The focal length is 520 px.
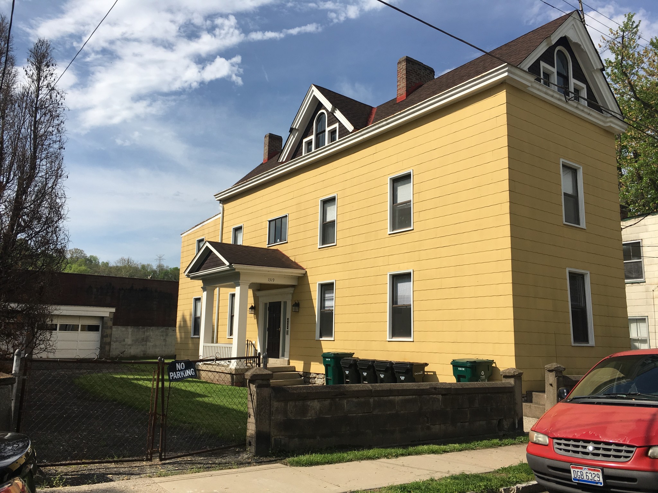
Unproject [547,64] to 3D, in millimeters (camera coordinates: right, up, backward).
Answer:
(6161, 5127, -14719)

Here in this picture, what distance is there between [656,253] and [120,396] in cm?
2173

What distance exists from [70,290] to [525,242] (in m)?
34.7

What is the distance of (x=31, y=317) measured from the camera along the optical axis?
13.9 meters

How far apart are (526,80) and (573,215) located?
4068 mm

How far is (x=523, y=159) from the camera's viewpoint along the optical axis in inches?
520

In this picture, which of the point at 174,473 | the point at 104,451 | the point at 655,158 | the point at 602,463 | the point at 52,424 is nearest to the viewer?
the point at 602,463

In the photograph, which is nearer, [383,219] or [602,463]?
[602,463]

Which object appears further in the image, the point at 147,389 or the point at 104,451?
the point at 147,389

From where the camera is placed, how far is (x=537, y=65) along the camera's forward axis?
14.5m

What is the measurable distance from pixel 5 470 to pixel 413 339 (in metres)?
12.0

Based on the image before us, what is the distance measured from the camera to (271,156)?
25797 millimetres

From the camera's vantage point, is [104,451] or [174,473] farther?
[104,451]

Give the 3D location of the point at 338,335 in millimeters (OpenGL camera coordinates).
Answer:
(297, -2900, -16906)

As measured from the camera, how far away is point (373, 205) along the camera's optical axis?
1644 centimetres

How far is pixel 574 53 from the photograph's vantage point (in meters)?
15.9

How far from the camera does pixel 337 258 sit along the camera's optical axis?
17.5m

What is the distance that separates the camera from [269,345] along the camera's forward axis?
20078 millimetres

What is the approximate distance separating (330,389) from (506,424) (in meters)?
4.16

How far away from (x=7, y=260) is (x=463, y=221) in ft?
38.3

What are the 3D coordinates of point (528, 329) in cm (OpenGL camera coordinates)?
(474, -197, -1239)

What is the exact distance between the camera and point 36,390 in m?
14.2

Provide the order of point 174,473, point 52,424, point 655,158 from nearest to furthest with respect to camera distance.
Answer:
point 174,473, point 52,424, point 655,158
